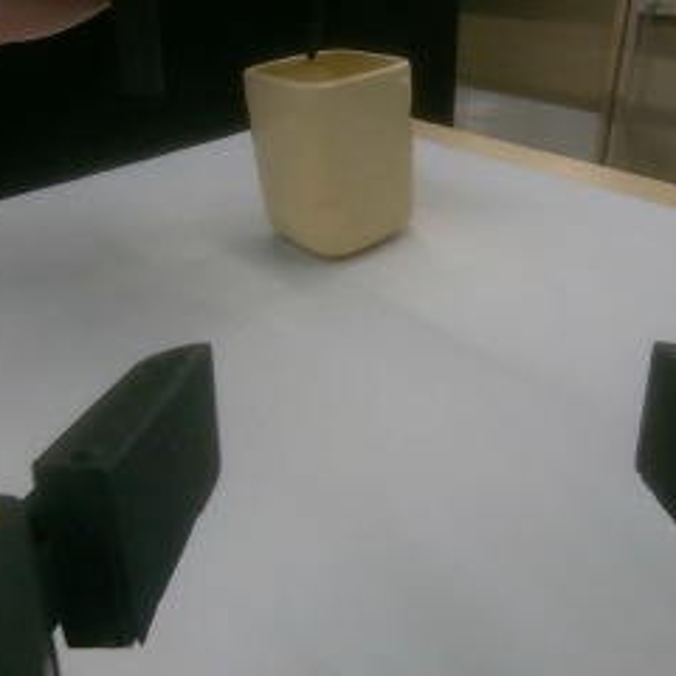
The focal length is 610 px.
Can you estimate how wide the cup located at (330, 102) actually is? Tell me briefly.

To grasp the cup located at (330, 102), the gripper must open about 3.9 inches.

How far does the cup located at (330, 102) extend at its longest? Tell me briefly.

Lengthwise, the cup located at (330, 102) comes in at around 5.5 inches.

